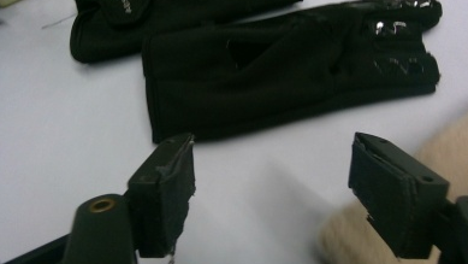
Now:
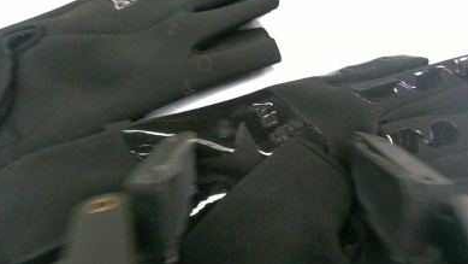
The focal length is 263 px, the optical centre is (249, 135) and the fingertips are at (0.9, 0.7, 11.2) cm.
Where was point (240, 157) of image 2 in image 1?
[281, 32]
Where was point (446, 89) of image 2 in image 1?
[404, 11]
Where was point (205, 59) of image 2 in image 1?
out of view
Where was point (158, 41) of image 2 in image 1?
out of view
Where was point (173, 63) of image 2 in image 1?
out of view
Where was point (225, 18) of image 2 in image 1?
out of view
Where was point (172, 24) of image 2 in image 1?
out of view
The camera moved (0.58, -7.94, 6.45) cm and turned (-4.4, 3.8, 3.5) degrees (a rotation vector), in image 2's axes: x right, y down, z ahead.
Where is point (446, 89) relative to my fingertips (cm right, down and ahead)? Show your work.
In image 1: (404, 11)
Lens distortion: small
With the camera's turn undone = (404, 11) rotated by (4.4, -3.8, -3.5) degrees = (379, -19)
Shift in y = -19 - 89 = -108 px
Pixels from centre = -19 - 135 = -154 px
Depth = (focal length * move down - pixels from centre * move ahead) / shift = (263 * (-7.94) - (-154) * 6.45) / (-108) = (-2088.22 - (-993.3)) / (-108) = -1094.92 / (-108) = 10.1 cm
Right of the camera ≈ 7.7 cm
Down from the camera ≈ -1.8 cm
Offset = (right, down, depth) - fingertips = (7.7, -1.8, 10.1) - (0.9, 0.7, 11.2) = (6.8, -2.5, -1.1) cm
Would closing now pinch that exact spot? no
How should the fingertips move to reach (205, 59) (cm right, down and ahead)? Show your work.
In image 1: out of view, so can't triangulate
Estimated depth ≈ 11.0 cm
Right of the camera = (x - centre x) * depth / focal length = (205 - 249) * 11.0 / 263 = -1.8 cm
Down from the camera = (y - centre y) * depth / focal length = (59 - 135) * 11.0 / 263 = -3.2 cm
Offset = (right, down, depth) - fingertips = (-1.8, -3.2, 11.0) - (0.9, 0.7, 11.2) = (-2.7, -3.9, -0.2) cm
Would closing now pinch that exact spot? no
